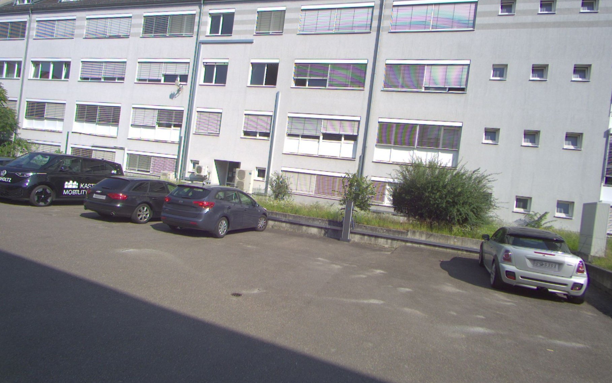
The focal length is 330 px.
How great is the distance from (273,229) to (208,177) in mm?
9372

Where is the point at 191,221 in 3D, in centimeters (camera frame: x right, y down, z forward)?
(-310, 78, 896)

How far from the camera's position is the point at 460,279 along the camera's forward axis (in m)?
8.05

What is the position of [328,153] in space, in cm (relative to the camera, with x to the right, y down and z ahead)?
(128, -205, 1891)

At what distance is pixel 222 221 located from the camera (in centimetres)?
964

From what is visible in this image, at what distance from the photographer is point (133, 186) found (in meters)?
10.5

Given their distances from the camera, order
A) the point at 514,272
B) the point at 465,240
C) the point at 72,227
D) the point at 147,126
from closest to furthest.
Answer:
the point at 514,272 → the point at 72,227 → the point at 465,240 → the point at 147,126

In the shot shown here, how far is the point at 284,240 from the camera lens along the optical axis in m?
10.9

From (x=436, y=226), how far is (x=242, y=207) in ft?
29.6

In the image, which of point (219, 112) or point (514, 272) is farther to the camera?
point (219, 112)

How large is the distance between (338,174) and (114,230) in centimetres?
1214

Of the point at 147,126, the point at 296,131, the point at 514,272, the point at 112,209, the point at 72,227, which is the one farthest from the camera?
the point at 147,126

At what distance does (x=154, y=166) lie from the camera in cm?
2222

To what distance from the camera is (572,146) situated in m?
15.6

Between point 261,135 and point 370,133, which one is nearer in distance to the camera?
point 370,133

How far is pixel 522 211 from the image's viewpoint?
1595cm

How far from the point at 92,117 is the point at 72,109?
168 centimetres

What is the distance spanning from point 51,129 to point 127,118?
7568mm

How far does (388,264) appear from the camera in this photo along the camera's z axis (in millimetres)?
8992

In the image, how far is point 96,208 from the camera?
9869mm

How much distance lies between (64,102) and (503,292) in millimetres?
29734

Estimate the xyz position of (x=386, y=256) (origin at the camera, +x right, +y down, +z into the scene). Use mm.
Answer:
(2445, 1905, 10049)

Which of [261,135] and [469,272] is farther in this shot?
[261,135]
